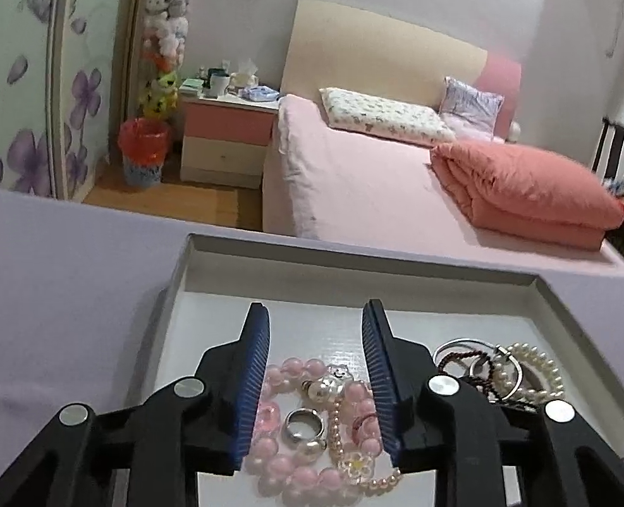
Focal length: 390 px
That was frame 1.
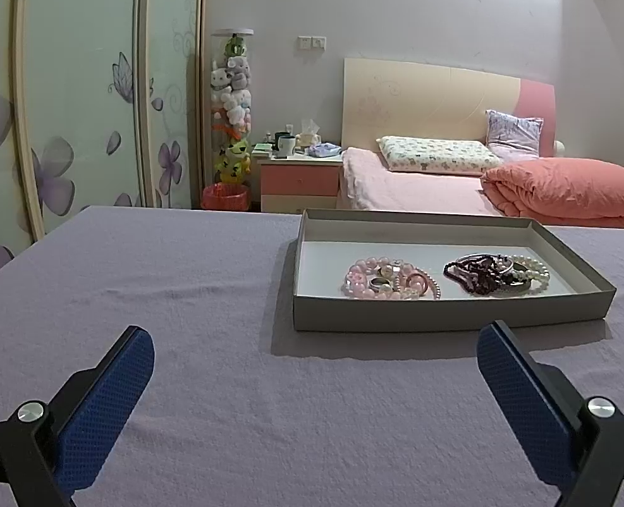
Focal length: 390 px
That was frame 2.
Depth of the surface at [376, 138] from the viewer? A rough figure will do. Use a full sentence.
The range from the camera to the surface at [376, 138] is 2228 mm.
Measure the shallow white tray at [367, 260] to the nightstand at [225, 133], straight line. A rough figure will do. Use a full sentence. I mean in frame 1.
In the real scene, the shallow white tray at [367, 260] and the nightstand at [225, 133] are separated by 1656 mm, point to point.
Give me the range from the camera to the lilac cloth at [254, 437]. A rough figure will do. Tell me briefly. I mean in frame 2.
The lilac cloth at [254, 437] sits 220 mm from the camera.
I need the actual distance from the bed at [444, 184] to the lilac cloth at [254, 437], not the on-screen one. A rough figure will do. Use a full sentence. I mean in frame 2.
The distance of the bed at [444, 184] from the lilac cloth at [254, 437] is about 1705 mm.
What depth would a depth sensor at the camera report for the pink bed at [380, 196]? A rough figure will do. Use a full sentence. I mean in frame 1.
By my estimate, the pink bed at [380, 196] is 1216 mm from the camera.
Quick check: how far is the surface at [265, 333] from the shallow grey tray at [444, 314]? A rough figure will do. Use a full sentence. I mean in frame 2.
The vector from the surface at [265, 333] to the shallow grey tray at [444, 314] has a length of 147 mm.
